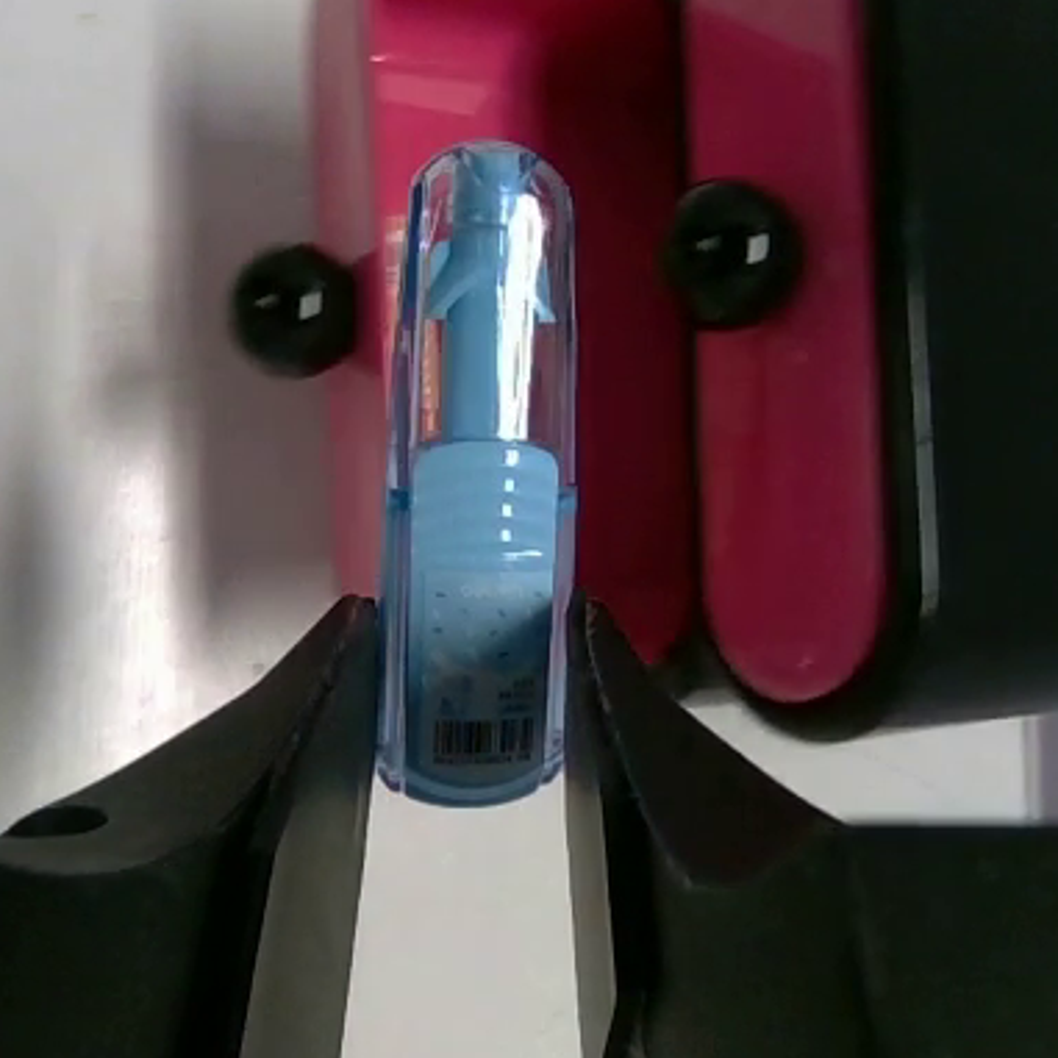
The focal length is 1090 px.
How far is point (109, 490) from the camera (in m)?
0.302
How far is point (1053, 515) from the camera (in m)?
0.215
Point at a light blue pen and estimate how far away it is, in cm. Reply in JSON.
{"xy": [479, 520], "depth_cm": 13.5}
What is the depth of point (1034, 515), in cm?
21.2
